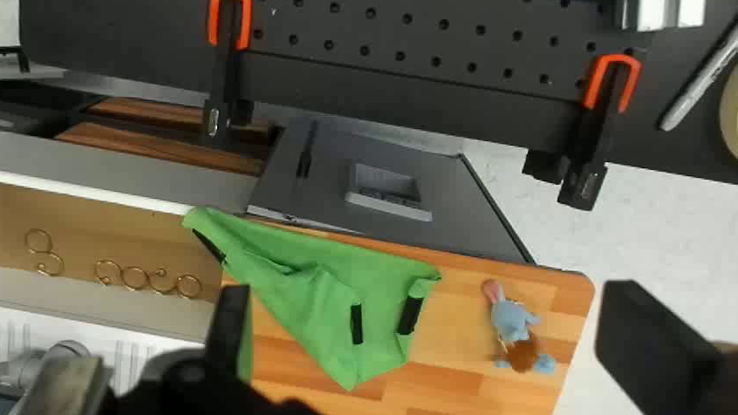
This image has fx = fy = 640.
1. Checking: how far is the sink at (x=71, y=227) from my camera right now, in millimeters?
Approximately 772 millimeters.
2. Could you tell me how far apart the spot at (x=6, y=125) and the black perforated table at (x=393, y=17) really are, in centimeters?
They're about 74.3 centimeters apart.
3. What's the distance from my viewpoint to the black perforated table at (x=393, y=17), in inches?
It's roughly 17.4 inches from the lens.
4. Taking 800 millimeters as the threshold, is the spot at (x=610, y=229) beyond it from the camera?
Yes
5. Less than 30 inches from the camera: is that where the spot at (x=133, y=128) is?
No
